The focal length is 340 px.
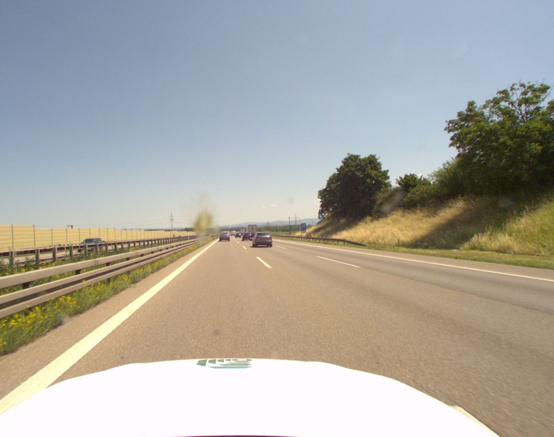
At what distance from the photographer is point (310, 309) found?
21.7 feet

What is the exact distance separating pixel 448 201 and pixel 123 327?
3776cm

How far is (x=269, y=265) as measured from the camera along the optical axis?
1511 cm

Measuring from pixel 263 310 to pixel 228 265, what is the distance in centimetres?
897

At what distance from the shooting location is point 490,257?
1844cm

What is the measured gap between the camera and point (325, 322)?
5.71 metres

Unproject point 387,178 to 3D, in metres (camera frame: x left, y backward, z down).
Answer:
(-17.34, -59.41, -6.35)

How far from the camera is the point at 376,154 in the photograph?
5805 centimetres

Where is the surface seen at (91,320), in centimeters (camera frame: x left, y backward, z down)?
(326, -539, 177)

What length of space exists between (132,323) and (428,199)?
41.8 metres

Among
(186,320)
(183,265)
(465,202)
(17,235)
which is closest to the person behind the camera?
(186,320)

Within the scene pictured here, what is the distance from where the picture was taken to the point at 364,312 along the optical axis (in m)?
6.53

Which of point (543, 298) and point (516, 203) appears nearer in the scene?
point (543, 298)

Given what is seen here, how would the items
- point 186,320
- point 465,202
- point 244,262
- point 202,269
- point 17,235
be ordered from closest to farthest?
point 186,320 < point 202,269 < point 244,262 < point 465,202 < point 17,235

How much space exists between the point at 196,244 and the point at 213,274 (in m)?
20.8

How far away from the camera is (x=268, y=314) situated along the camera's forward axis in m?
6.16

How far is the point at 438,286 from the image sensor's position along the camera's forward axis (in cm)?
984

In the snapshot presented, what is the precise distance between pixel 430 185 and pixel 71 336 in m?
45.1

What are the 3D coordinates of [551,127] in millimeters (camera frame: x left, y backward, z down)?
(-17982, -26457, -5944)

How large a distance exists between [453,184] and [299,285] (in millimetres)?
33647

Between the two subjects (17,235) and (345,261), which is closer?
(345,261)

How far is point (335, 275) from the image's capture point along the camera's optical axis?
11848 mm

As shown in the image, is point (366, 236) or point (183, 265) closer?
point (183, 265)
